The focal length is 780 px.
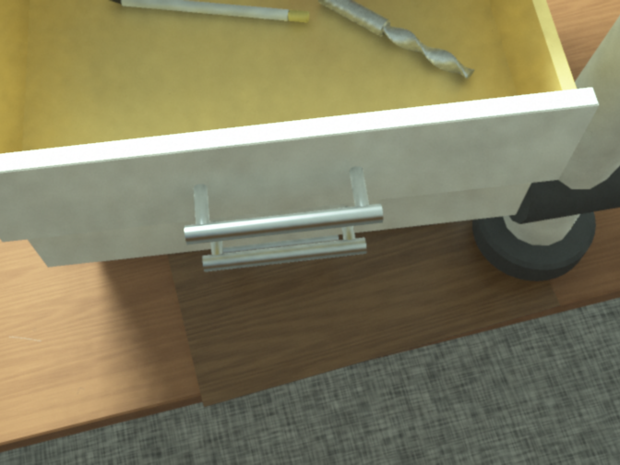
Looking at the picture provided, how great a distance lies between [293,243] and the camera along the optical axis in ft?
2.422

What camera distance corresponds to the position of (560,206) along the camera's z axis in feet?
2.181

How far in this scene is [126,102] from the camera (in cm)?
52.9

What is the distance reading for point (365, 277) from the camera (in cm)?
78.2

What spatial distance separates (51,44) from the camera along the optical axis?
552 millimetres

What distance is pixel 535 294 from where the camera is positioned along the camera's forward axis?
2.537 feet

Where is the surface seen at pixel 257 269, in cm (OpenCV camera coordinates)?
(-5.2, 3.8, 78.6)

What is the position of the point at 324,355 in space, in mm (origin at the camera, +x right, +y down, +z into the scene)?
(13, 117, 746)

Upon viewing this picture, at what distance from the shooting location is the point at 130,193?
450 mm

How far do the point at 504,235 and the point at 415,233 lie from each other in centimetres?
8.9

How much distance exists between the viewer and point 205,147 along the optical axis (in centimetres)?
41.9

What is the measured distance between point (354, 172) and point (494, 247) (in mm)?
345

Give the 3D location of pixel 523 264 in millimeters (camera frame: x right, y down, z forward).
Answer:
(201, 30, 752)

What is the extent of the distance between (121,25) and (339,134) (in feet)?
0.739

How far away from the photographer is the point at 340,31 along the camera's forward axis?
555 millimetres

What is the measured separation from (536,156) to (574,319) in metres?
1.107

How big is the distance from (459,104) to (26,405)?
0.513m
